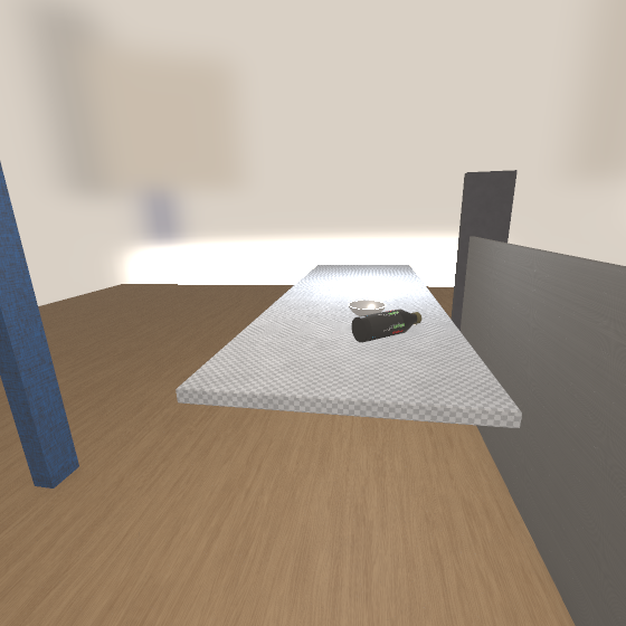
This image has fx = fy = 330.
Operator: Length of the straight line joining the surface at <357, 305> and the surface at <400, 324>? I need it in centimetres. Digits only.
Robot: 25.4
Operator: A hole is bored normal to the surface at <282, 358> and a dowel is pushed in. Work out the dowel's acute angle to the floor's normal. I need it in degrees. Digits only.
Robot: 0
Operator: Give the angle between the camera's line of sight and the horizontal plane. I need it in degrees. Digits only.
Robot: 16
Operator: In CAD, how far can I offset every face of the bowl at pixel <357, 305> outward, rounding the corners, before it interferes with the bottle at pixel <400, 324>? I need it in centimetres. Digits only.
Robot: 8.8
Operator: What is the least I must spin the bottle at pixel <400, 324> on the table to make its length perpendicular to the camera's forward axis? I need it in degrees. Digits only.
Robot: 28
